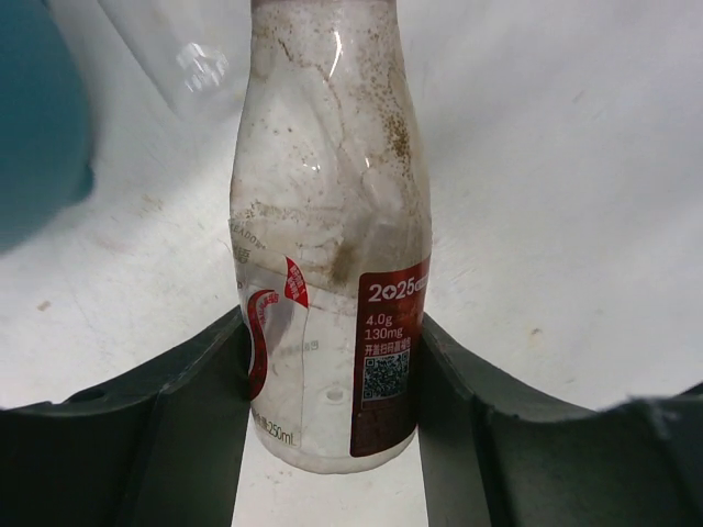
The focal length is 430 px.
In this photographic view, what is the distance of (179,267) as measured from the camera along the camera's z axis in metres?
0.316

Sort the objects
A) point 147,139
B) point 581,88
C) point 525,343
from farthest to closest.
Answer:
point 525,343 → point 147,139 → point 581,88

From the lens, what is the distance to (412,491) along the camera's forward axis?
36.1cm

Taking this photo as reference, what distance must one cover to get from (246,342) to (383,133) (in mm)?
70

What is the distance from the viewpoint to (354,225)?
10.1cm

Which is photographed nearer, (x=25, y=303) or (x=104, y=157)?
(x=104, y=157)

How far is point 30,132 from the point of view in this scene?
0.220 meters

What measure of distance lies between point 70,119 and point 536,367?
0.352 meters

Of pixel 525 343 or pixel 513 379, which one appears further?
pixel 525 343

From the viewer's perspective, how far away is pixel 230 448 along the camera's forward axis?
4.45 inches

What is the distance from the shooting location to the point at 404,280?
0.348 ft

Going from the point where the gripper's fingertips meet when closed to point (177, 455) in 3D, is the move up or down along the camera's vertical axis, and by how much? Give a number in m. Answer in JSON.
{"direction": "down", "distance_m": 0.017}

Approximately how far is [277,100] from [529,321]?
26.6 cm

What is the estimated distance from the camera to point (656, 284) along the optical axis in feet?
0.978

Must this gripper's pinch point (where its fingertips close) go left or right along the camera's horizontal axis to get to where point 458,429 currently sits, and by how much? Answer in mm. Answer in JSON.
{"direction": "right", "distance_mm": 26}

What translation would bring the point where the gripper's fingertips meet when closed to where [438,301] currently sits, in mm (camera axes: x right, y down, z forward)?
(69, 7, 162)

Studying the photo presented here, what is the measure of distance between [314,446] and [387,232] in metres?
0.060

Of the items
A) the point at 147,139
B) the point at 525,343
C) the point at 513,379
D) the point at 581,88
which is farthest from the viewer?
the point at 525,343

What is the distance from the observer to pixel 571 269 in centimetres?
29.8

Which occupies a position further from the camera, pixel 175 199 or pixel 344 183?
pixel 175 199

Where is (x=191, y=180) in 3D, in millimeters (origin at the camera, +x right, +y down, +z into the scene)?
(-109, -61, 297)

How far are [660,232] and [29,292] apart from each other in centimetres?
46.1

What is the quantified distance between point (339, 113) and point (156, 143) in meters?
0.236

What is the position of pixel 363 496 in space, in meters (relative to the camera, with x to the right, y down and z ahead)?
(0.012, 0.195, 0.366)

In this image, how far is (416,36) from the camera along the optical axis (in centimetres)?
26.3

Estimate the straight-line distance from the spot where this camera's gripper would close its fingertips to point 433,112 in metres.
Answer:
0.181

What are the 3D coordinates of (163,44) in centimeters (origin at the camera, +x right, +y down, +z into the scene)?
(-11.9, -14.3, 27.2)
